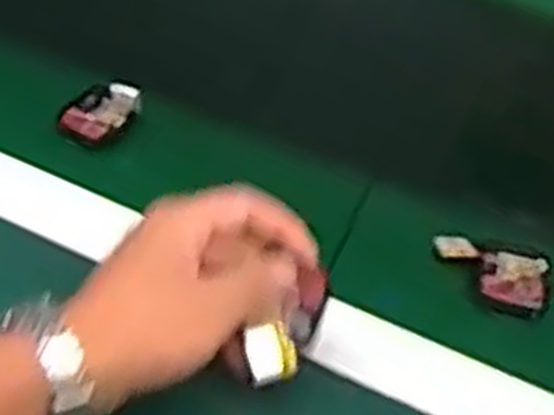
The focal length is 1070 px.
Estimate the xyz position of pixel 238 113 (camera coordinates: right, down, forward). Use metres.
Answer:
(-0.030, -0.073, 0.838)

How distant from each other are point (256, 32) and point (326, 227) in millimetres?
245

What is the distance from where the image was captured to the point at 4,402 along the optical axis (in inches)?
17.04

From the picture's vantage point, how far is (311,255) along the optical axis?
0.520 metres

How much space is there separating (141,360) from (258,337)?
0.071 meters

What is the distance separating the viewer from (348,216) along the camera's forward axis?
631 mm

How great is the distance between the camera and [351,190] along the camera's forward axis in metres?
0.644

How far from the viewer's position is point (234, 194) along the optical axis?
0.504m

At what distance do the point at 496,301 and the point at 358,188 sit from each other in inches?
3.97

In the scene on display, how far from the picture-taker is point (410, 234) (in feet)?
2.066

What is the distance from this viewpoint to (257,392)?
51.5 centimetres

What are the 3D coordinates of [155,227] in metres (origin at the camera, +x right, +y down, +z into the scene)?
(-0.055, 0.009, 0.485)

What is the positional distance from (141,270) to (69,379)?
0.193 ft

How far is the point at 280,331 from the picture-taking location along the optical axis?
1.691 feet

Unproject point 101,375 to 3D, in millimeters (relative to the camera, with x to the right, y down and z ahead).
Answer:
(-74, 71, 453)

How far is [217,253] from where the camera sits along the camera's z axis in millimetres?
504
